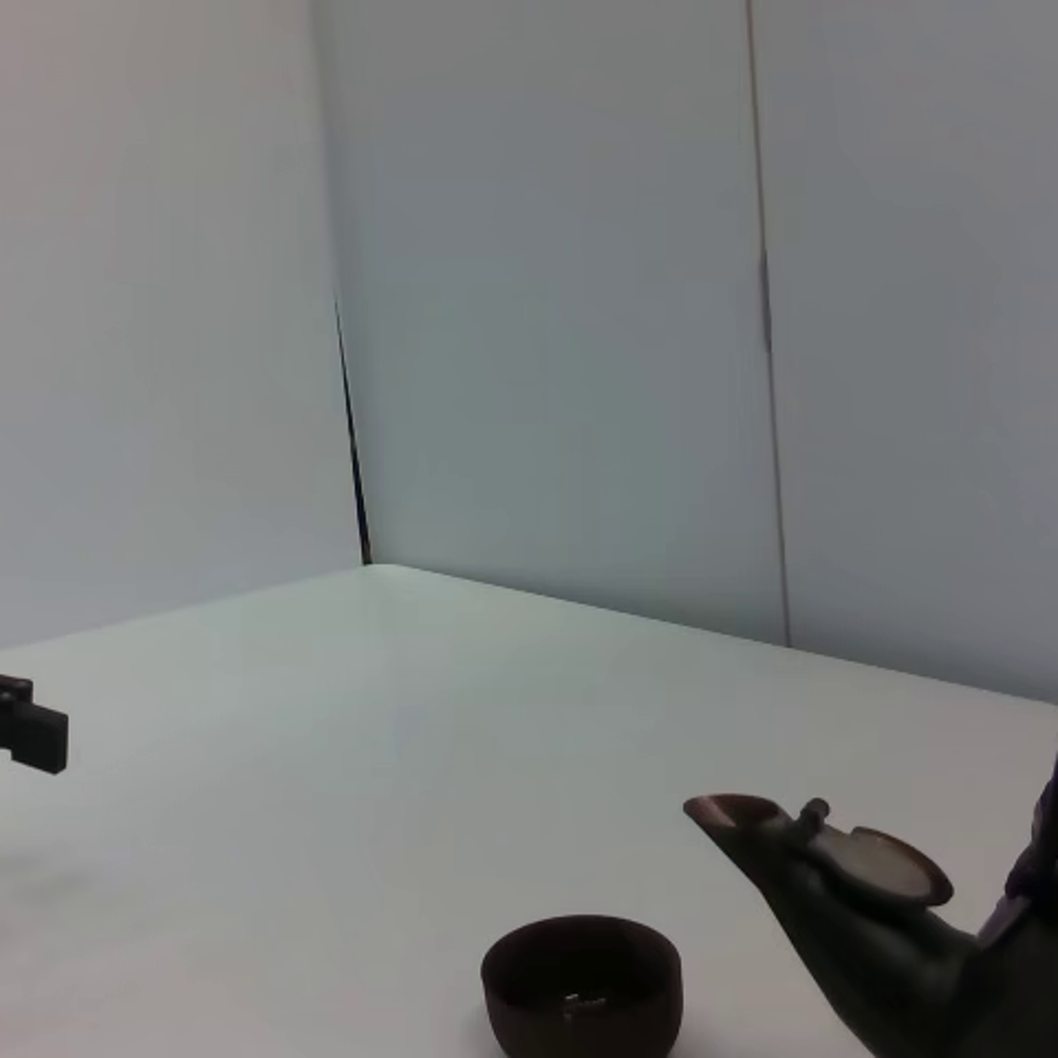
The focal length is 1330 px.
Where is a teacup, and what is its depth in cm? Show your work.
Location: (578, 986)
Edges: (483, 986), (682, 986)
Apparent span = 682 - 483 = 199 px
True span: about 5.1 cm
Depth = focal length * true span / apparent span = 1330 * 5.1 / 199 = 34.1 cm
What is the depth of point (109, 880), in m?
0.497
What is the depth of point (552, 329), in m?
0.809
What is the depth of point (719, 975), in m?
0.390
